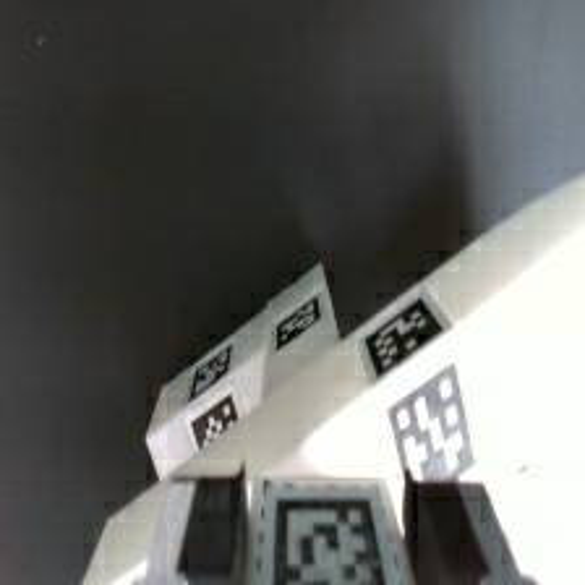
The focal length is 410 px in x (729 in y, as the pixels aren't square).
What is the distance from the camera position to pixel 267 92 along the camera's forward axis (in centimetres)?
19.6

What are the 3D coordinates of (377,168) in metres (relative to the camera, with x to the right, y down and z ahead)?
(0.040, -0.033, 0.203)

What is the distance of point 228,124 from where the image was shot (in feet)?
0.646

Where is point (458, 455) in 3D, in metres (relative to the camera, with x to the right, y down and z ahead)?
(0.043, 0.025, 0.111)

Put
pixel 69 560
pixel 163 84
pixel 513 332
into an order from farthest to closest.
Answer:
pixel 69 560
pixel 163 84
pixel 513 332

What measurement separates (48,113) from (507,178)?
0.727ft

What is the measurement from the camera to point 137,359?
0.209 m

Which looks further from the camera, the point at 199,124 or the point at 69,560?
the point at 69,560

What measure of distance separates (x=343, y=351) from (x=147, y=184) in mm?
119

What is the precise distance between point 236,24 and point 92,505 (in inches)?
6.18

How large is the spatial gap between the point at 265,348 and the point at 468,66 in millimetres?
124

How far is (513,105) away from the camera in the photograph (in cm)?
20.2

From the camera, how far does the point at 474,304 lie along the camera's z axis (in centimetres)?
11.1

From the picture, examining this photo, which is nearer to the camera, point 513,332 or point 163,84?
point 513,332

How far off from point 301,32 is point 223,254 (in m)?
0.071

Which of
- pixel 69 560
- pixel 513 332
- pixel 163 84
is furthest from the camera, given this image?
pixel 69 560

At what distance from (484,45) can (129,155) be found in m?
0.172

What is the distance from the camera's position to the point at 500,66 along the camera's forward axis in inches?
7.85

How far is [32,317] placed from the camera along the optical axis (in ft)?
0.668

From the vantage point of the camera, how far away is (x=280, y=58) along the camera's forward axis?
19.4 centimetres

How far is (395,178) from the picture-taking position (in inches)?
8.02

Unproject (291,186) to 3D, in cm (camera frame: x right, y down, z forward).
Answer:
(-0.3, -2.8, 20.2)
